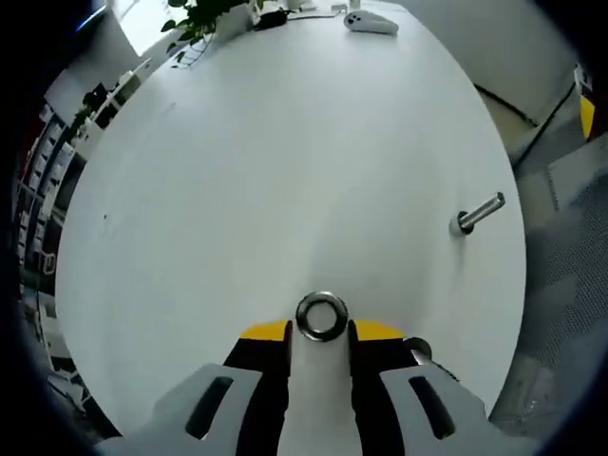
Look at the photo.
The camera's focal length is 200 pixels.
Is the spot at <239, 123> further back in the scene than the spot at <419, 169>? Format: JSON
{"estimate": true}
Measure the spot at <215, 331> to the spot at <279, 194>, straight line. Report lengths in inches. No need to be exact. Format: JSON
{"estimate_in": 5}
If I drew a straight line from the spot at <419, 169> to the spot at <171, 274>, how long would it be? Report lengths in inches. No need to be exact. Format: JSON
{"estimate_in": 10}
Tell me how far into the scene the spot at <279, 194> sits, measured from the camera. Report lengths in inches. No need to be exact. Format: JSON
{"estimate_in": 7}
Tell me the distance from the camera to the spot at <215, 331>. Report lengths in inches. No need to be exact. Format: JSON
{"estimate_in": 6}
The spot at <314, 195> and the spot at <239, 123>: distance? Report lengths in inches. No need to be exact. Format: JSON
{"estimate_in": 6}
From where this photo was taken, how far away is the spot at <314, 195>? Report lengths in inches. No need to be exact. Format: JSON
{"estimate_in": 7}
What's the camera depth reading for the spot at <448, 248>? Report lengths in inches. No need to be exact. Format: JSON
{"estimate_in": 6}
